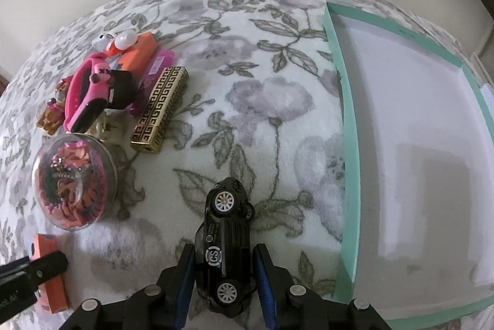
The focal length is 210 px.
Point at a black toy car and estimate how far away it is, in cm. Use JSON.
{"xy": [225, 280], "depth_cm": 9.6}
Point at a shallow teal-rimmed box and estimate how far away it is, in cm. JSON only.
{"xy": [352, 183], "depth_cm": 11.2}
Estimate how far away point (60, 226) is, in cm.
12.5
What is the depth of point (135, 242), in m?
0.141
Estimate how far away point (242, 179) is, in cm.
14.0
